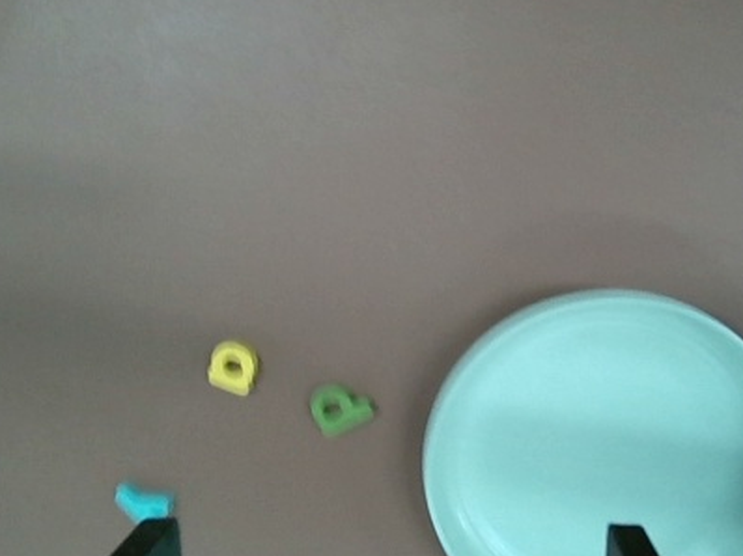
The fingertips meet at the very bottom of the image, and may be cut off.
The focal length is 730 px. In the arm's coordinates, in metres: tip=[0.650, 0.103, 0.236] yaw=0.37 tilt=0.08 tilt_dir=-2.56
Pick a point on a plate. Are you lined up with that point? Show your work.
Plate: pixel (615, 463)
Spot straight below the gripper: (456, 327)
Error right in the image ≈ 0.088 m
Error up in the image ≈ -0.077 m
Image right, in the arm's axes = (cos(yaw), sin(yaw)) = (cos(0.37), sin(0.37)) = (0.932, 0.362)
Image up, in the arm's axes = (-sin(yaw), cos(yaw)) = (-0.362, 0.932)
Move = error right × image right + error up × image up = 0.088 × (0.932, 0.362) + (-0.077) × (-0.362, 0.932) = (0.110, -0.040) m
Target = tip + move = (0.650, 0.103) + (0.110, -0.040) = (0.760, 0.063) m
Distance to move = √(0.110² + (-0.040)²) = 0.117 m
Lined up (within 0.02 m)? 0.117 ≥ 0.02, so no
